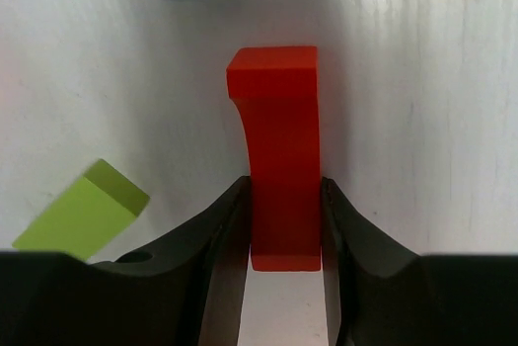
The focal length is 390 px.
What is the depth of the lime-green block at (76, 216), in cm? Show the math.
Real span ≈ 2.5 cm
Endpoints: (58, 197), (103, 245)
Span in pixels = √((103 - 58)² + (245 - 197)²) = 66 px
Distance = focal length × real span / span in pixels = 390 × 2.5 / 66 = 14.8 cm
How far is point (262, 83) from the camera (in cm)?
10.6
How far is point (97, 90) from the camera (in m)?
0.133
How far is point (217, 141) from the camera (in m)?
0.142
